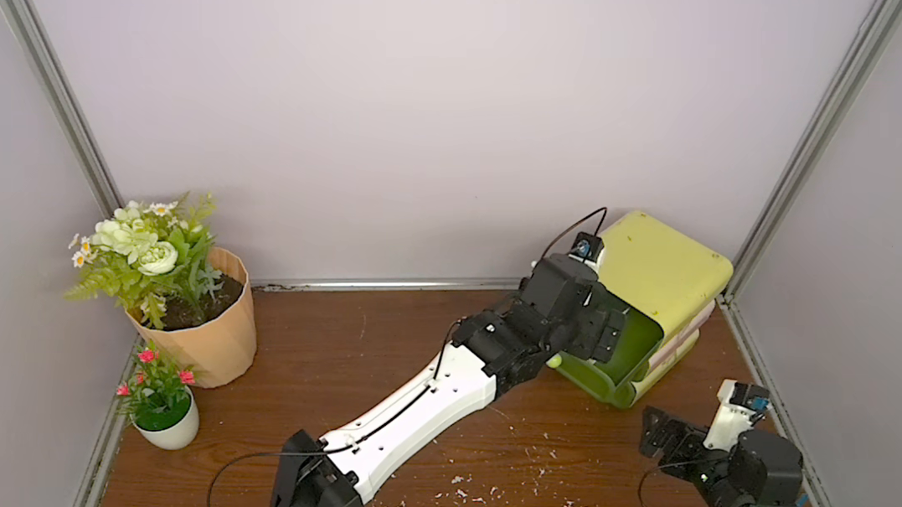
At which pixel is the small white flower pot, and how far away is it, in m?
(178, 434), 0.949 m
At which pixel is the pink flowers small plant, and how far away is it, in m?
(157, 395), 0.954 m
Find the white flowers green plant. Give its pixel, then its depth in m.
(157, 259), 0.844 m
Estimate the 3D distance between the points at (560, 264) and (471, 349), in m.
0.14
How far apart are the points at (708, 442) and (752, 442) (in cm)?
10.2
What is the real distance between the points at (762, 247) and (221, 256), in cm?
100.0
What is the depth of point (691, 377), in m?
1.09
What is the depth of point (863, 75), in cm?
89.4
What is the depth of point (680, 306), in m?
0.91
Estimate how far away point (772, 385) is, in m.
1.13
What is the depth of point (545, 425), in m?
1.03
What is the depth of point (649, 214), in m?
1.02
